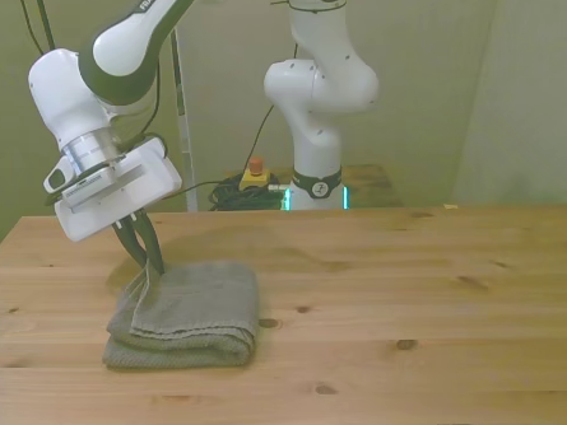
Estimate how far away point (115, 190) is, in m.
0.73
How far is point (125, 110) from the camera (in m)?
0.70
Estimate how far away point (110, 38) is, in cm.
62.3
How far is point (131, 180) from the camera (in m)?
0.72
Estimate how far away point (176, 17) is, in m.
0.66
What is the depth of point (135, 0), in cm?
64.3
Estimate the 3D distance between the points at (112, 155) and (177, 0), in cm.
22.5
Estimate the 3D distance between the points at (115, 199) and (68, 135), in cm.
10.9
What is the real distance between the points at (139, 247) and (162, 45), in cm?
28.9
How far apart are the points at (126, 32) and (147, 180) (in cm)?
19.4
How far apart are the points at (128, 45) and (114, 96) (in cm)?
6.5
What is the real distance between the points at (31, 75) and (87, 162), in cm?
14.3
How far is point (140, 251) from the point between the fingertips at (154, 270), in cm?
3.6
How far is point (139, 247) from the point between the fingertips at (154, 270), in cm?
4.2
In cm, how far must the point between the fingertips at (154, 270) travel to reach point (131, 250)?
4.6
